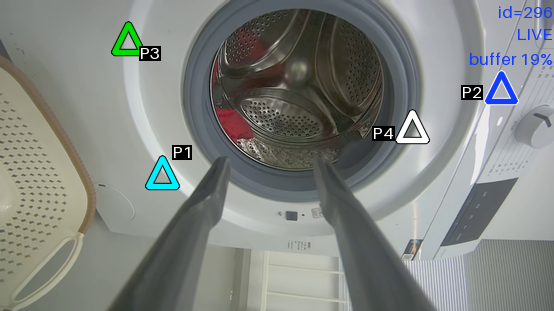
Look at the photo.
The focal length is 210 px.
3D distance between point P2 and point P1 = 52.0cm
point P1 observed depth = 38.2cm
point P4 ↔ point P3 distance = 41.4cm
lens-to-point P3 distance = 27.9cm
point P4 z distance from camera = 30.2cm
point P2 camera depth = 25.1cm
